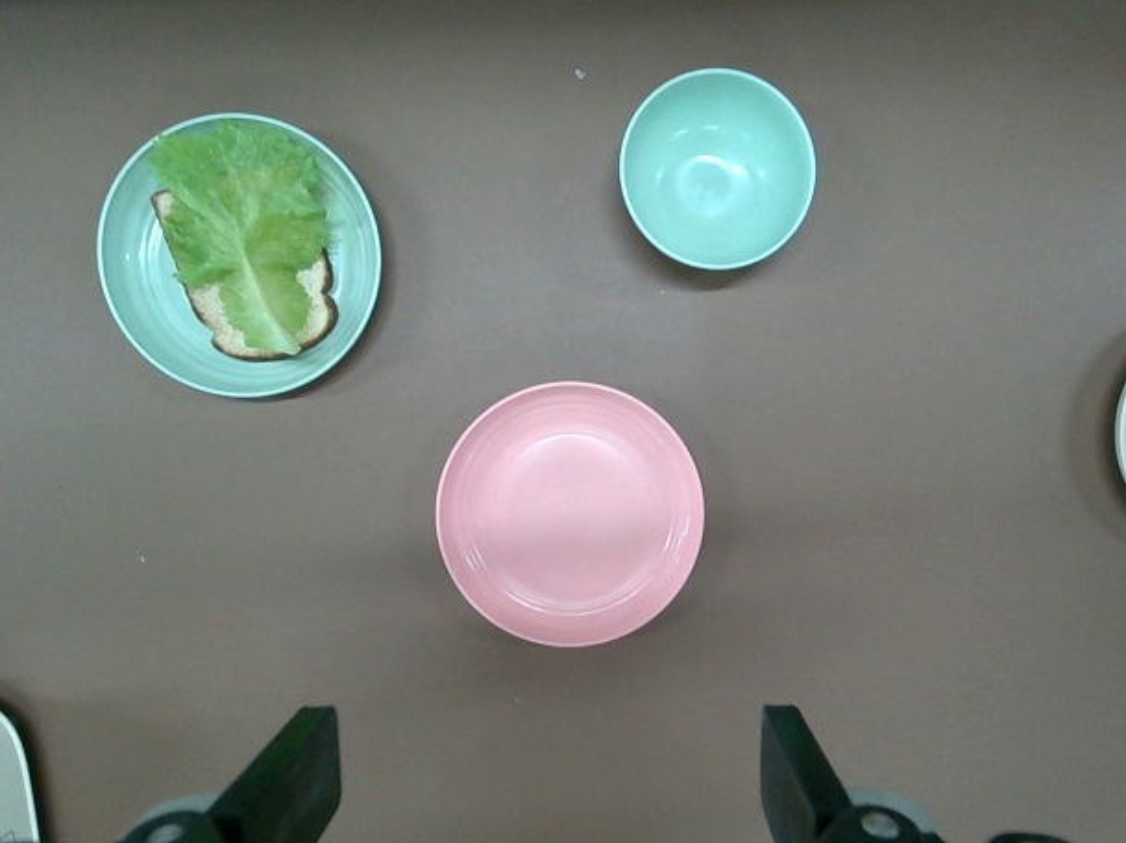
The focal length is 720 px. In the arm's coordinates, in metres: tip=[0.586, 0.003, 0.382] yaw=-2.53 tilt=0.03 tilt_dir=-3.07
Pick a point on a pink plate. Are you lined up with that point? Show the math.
Pink plate: at (568, 500)
Going straight down, the gripper lands at: (572, 481)
Gap right in the picture ~ -0.004 m
Gap up in the picture ~ -0.014 m
Picture right, in the arm's axes = (cos(yaw), sin(yaw)) = (cos(-2.53), sin(-2.53)) = (-0.819, -0.574)
Picture up, in the arm's axes = (-sin(yaw), cos(yaw)) = (0.574, -0.819)
Move = gap right * picture right + gap up * picture up = -0.004 * (-0.819, -0.574) + (-0.014) * (0.574, -0.819) = (-0.005, 0.014) m
Goal = tip + move = (0.586, 0.003) + (-0.005, 0.014) = (0.581, 0.017) m
Distance to move = sqrt((-0.005)**2 + 0.014**2) = 0.015 m
Lined up (within 0.02 m)? 0.015 < 0.02, so yes
